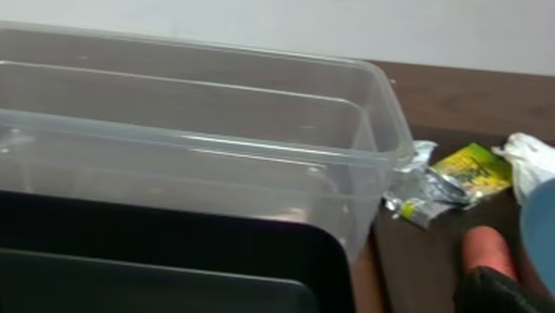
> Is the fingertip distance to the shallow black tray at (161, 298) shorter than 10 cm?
No
